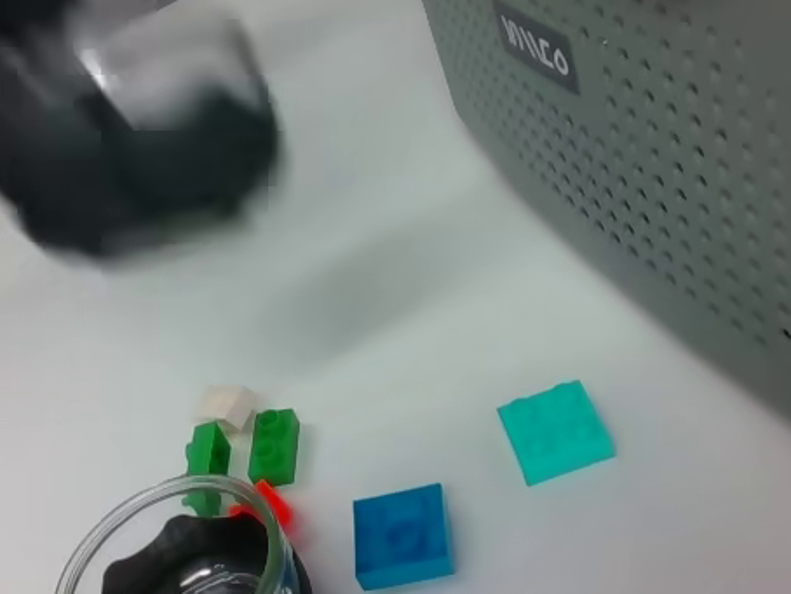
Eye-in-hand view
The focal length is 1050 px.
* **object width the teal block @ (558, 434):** 3.1cm.
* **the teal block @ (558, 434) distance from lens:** 36.8cm.
